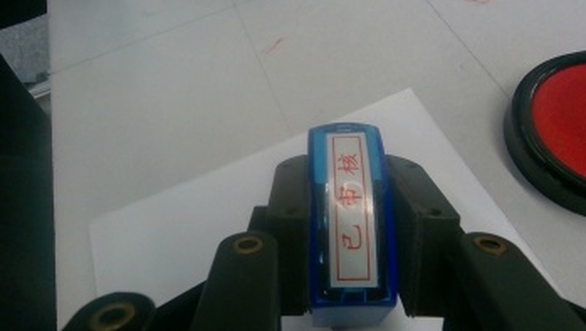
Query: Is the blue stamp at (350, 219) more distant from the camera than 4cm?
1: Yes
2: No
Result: 1
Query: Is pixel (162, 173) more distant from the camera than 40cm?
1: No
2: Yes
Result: 1
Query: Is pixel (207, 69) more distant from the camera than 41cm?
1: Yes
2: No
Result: 2
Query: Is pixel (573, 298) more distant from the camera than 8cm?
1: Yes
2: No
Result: 1
